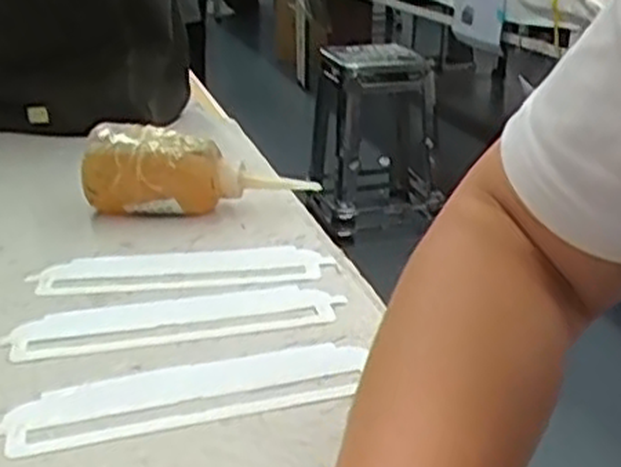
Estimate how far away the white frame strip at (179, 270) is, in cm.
52.8
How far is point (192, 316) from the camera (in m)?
0.474
